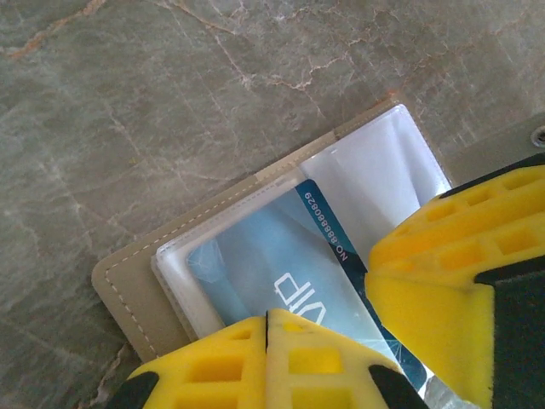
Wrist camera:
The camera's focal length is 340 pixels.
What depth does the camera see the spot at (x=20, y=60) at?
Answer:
About 9.0 cm.
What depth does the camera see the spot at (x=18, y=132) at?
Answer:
About 8.5 cm.
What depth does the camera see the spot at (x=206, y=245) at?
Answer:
About 9.9 cm.
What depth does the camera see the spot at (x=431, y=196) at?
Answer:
About 15.5 cm.
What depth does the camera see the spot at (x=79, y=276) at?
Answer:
About 8.5 cm.
